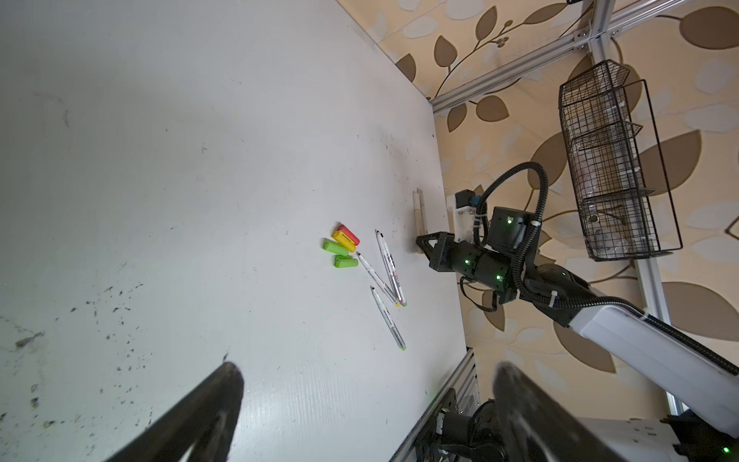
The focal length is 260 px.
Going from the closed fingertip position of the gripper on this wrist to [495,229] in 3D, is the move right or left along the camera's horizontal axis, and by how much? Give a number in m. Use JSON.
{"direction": "right", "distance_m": 0.190}

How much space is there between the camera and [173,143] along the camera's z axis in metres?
0.214

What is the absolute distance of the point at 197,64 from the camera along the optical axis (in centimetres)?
24.0

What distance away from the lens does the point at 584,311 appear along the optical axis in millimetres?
330

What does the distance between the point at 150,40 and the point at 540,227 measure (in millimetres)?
473

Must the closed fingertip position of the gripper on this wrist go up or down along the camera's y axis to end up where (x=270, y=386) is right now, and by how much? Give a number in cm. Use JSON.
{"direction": "down", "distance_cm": 9.1}

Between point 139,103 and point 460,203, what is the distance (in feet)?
1.477

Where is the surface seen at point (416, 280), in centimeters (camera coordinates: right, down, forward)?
(10.0, 9.8, 54.0)

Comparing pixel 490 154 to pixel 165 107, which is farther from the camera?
pixel 490 154

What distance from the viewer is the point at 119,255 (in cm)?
17.8

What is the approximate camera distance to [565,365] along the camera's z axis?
655mm

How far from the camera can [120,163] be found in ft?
0.607

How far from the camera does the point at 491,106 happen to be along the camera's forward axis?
77.6 cm

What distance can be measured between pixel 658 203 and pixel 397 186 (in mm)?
564

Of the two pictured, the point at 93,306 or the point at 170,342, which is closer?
the point at 93,306

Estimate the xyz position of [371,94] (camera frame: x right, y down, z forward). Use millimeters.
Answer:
(6, -249, 502)

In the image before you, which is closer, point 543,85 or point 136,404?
point 136,404

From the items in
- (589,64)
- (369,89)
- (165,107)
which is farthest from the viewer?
(589,64)

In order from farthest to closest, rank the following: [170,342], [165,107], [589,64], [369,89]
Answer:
[589,64]
[369,89]
[165,107]
[170,342]

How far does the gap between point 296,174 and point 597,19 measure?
2.477 feet

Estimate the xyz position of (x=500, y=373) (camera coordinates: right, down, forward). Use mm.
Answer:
(46, 47, 91)

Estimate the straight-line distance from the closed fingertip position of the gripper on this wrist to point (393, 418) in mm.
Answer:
386

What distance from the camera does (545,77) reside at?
0.698 metres

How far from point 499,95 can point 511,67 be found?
71 millimetres

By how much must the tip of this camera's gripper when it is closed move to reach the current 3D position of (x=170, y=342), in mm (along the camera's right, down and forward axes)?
(-148, 28, 99)

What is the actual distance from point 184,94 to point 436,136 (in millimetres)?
690

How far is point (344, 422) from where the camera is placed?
32.1 cm
